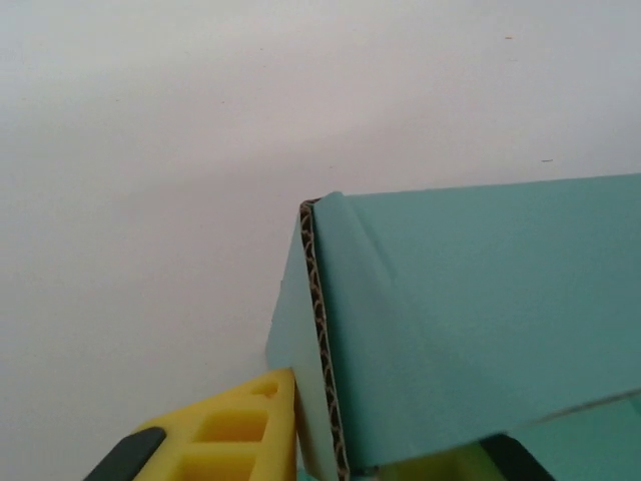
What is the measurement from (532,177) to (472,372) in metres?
0.189

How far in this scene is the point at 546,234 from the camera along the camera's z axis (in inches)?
3.39

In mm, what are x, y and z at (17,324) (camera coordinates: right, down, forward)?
(-106, 29, 137)

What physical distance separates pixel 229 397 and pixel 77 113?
6.62 inches

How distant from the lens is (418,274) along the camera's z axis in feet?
0.238

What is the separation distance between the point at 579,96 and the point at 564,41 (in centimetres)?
5.9

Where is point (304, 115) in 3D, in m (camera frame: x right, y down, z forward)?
(-0.006, -0.066, 0.207)

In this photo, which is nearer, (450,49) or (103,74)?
(103,74)

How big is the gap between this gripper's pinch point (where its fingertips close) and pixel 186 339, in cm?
7.2

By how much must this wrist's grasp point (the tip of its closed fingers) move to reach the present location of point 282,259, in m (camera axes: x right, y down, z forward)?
(-0.016, -0.027, 0.074)

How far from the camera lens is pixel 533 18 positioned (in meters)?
0.295

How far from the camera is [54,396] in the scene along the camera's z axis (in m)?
0.129

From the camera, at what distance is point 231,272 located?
0.160 metres

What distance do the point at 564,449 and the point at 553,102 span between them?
206 millimetres

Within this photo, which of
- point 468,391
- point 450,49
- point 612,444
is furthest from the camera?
point 450,49

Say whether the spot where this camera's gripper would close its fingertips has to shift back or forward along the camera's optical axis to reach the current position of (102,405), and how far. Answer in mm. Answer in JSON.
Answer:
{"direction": "forward", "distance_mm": 37}

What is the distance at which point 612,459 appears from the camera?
0.153m

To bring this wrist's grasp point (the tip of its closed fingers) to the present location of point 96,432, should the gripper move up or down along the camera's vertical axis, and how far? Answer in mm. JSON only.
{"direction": "down", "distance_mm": 28}

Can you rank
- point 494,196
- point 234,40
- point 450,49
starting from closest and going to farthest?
point 494,196
point 234,40
point 450,49

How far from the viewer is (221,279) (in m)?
0.158

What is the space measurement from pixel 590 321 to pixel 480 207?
30mm

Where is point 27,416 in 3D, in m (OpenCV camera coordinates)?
(-0.093, 0.057, 0.125)

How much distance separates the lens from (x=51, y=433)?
125 mm

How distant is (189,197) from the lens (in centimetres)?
17.2

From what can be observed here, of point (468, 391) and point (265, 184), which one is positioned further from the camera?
point (265, 184)

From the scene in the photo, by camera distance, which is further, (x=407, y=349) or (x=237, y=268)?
(x=237, y=268)

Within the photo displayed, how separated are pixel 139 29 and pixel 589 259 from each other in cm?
23.6
